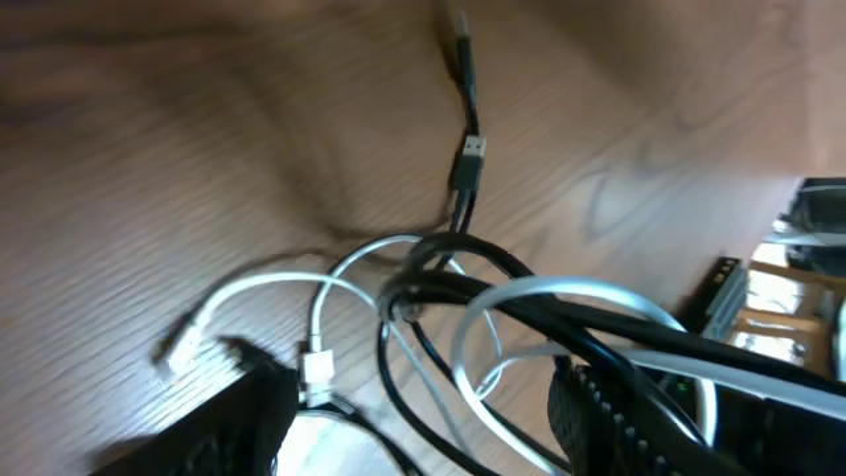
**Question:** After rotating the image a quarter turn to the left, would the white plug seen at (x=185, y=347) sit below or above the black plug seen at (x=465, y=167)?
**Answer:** Below

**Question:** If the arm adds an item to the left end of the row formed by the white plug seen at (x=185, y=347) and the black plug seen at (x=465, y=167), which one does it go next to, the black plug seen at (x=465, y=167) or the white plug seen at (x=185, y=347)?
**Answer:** The white plug

